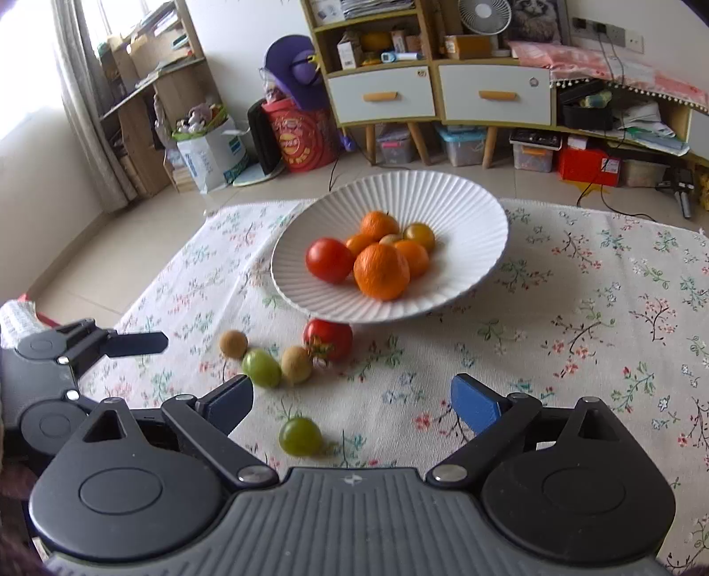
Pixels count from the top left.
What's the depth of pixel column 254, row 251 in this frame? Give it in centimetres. 38.3 cm
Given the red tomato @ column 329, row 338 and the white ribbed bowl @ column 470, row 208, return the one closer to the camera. the red tomato
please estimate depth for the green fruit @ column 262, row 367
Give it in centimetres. 23.5 cm
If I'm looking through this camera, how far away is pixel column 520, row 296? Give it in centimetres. 25.0 cm
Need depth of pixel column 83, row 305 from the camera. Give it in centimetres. 111.7 cm
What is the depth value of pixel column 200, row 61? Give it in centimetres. 126.9 cm
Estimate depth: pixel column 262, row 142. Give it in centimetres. 125.4 cm
